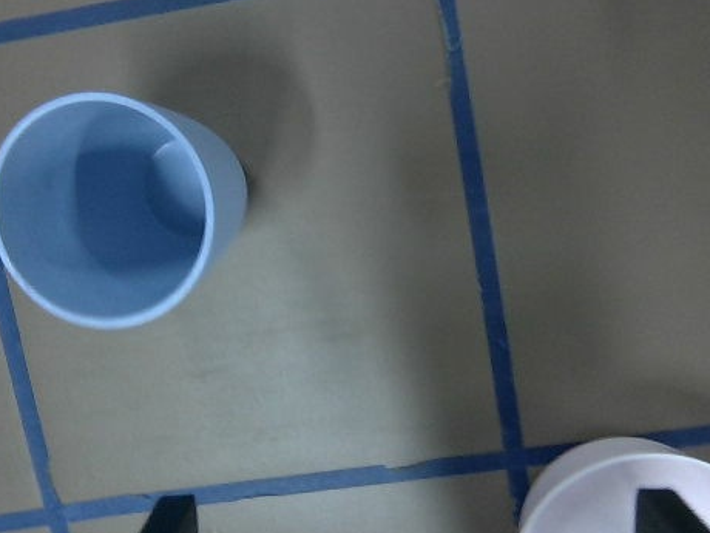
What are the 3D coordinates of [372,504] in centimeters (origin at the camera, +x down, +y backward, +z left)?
(11.9, -36.2, -0.9)

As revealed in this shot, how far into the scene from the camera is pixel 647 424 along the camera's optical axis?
0.344 meters

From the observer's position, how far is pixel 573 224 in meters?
0.332

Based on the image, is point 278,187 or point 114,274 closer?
point 114,274

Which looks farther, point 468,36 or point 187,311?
point 187,311

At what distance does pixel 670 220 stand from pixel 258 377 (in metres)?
0.209

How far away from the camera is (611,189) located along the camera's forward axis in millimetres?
328

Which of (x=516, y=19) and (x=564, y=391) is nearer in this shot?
(x=516, y=19)

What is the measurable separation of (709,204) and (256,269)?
0.213m

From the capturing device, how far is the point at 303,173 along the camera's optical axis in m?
0.338

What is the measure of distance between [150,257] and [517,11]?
0.199 meters

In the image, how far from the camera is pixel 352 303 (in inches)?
13.64

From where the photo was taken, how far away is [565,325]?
340 millimetres

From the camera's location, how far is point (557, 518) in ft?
1.158

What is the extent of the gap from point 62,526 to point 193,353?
4.71 inches

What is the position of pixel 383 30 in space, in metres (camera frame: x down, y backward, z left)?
(-0.108, -0.325, -0.013)

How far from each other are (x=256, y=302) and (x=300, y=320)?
23 millimetres

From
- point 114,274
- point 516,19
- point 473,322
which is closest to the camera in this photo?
point 114,274

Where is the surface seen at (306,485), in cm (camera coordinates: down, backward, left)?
(11.0, -36.3, 2.4)

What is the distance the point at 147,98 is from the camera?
33.8 centimetres

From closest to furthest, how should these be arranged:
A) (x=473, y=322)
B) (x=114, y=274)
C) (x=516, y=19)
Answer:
(x=114, y=274)
(x=516, y=19)
(x=473, y=322)

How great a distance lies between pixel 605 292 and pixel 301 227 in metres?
0.147

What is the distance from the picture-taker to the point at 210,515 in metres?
0.370
